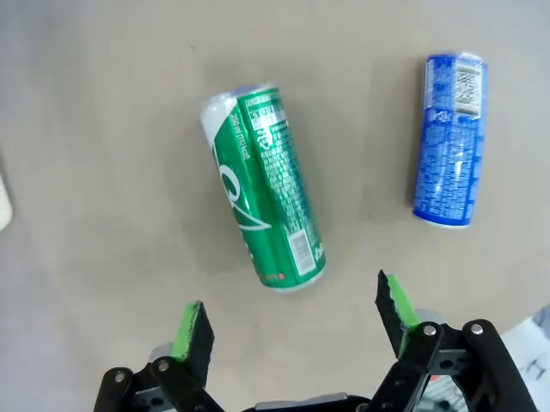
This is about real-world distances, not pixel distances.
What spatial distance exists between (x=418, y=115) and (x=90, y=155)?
0.875 feet

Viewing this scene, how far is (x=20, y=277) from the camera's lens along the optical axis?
224 mm

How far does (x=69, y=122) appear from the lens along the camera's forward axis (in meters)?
0.19

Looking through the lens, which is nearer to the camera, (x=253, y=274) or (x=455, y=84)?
(x=455, y=84)

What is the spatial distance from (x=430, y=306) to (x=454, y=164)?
0.569 feet

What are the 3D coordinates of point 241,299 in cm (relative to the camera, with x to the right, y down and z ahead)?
(-3.4, 7.0, 26.4)

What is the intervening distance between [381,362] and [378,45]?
323 millimetres

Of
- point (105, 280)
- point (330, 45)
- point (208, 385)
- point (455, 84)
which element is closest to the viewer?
point (455, 84)

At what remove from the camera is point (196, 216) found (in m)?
0.23

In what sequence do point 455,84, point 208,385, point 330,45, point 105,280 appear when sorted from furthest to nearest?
point 208,385
point 105,280
point 330,45
point 455,84

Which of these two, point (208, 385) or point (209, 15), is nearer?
point (209, 15)

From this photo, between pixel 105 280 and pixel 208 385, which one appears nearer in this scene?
pixel 105 280

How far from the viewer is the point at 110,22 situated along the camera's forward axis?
0.575ft

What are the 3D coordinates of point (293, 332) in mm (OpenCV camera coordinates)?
(12, 107, 283)

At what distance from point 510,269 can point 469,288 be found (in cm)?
7.2

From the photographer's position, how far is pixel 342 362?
12.12 inches

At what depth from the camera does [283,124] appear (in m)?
0.19

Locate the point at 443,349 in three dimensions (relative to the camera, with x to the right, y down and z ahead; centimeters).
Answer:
(5.6, 4.5, 9.1)

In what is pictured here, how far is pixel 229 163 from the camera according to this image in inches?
7.22

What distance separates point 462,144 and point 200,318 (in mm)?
207

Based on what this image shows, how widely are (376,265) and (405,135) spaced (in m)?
0.12

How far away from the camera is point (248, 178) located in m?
0.18

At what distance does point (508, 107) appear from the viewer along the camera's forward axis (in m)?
0.24
